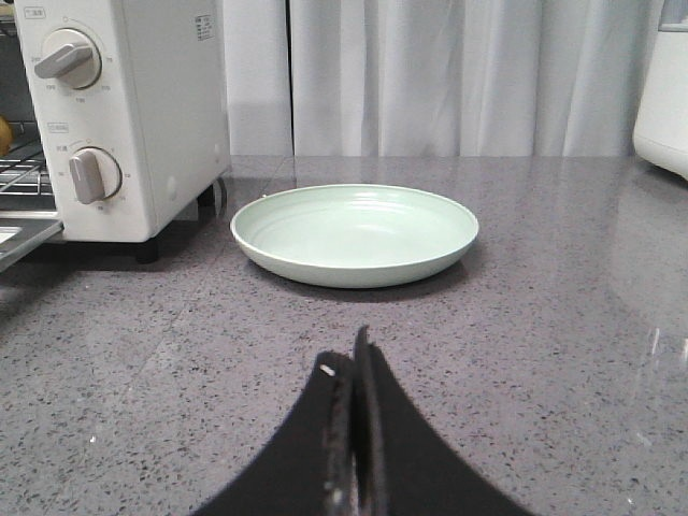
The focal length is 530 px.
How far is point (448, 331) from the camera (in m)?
0.321
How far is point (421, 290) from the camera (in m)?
0.372
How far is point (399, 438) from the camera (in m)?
0.078
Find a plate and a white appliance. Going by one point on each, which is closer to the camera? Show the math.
Plate: at (330, 235), depth ≈ 46.1 cm
White appliance: at (125, 75), depth ≈ 34.3 cm
Comparison: 34.3 < 46.1
Closer: white appliance
